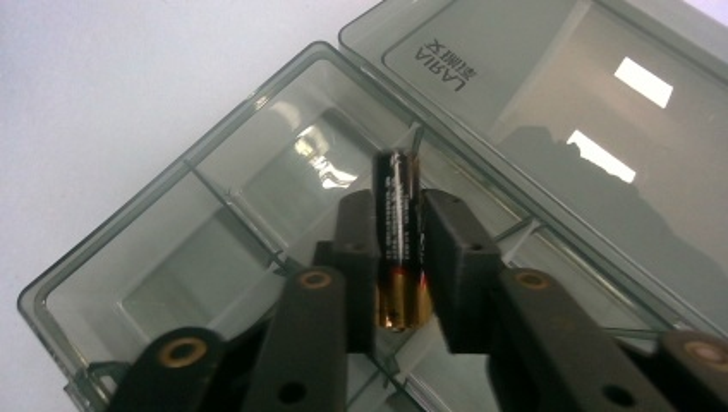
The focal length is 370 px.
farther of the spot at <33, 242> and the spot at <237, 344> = the spot at <33, 242>
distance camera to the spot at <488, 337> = 0.073 m
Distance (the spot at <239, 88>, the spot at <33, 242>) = 0.111 m
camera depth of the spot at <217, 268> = 0.153 m
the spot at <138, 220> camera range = 0.123 m
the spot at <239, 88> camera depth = 0.177 m
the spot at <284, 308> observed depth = 0.063 m
